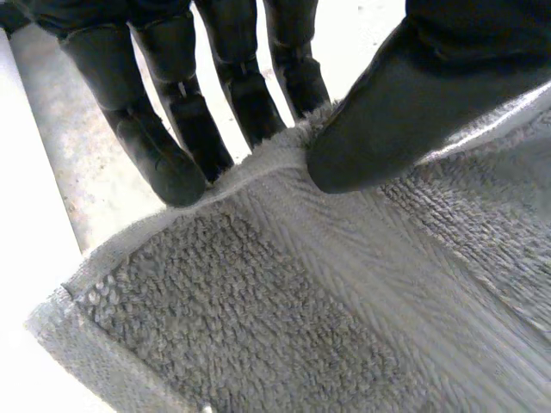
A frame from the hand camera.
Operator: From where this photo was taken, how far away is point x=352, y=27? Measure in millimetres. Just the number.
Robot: 847
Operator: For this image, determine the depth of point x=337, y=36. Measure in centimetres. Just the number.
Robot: 85.9
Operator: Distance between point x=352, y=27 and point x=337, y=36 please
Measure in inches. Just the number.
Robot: 1.7
